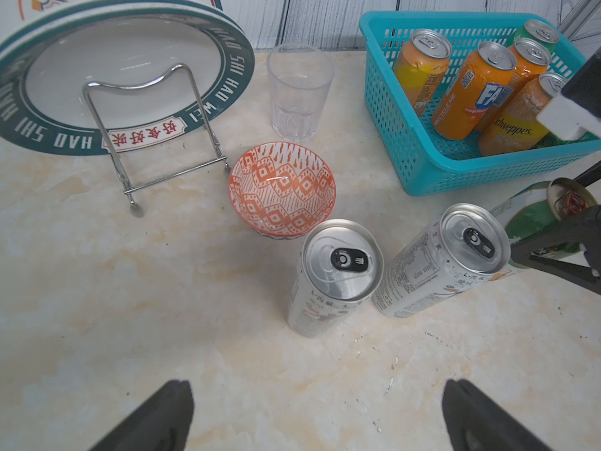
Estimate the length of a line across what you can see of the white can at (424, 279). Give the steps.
Real size ≈ 14.0 cm
Edge pixels: (384, 314), (496, 220)
Apparent size = √((496 − 384)² + (314 − 220)²) = 146 px
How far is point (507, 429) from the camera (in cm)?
6.8
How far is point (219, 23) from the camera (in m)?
0.189
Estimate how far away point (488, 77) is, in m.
0.345
